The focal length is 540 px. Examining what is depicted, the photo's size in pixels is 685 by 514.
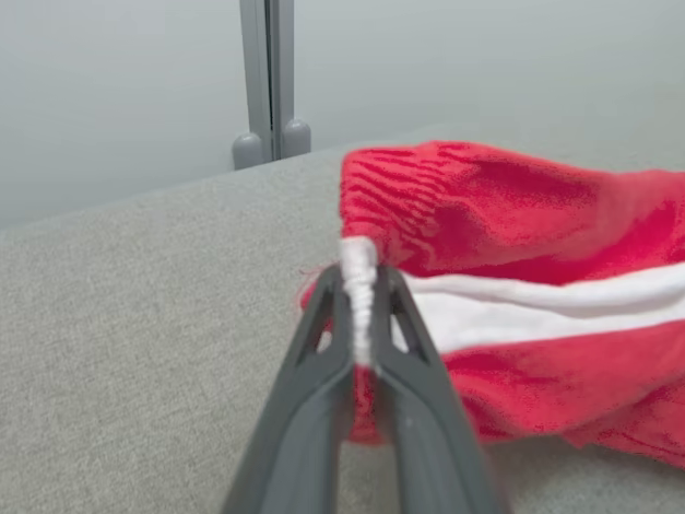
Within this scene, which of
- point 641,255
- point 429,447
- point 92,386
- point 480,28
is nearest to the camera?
point 429,447

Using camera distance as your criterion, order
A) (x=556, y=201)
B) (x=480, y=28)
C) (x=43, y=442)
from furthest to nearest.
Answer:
(x=480, y=28), (x=43, y=442), (x=556, y=201)

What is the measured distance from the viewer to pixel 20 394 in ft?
0.807

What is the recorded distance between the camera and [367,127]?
0.793m

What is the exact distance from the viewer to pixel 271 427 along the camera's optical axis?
6.9cm

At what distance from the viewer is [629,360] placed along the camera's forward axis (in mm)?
130

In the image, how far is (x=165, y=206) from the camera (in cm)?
37.6

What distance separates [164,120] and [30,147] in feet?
0.465

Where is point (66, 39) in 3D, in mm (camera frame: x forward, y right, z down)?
(536, -273, -215)

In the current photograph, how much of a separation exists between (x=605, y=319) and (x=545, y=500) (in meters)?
0.114

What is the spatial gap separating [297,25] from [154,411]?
0.540 meters

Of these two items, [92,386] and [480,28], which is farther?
[480,28]

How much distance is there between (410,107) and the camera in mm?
805

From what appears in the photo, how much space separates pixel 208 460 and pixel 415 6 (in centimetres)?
65.4

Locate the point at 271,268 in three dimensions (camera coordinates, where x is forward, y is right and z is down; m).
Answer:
(0.312, -0.040, 0.007)

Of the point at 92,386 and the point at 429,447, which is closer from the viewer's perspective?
the point at 429,447

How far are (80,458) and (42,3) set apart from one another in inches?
18.27

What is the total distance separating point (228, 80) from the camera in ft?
2.110

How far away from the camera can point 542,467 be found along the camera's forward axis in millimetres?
221

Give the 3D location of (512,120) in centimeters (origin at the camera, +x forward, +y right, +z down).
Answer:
(49.3, 16.1, -12.8)

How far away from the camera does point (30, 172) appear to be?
23.51 inches

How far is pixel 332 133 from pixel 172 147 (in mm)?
226

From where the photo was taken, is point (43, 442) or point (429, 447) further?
point (43, 442)
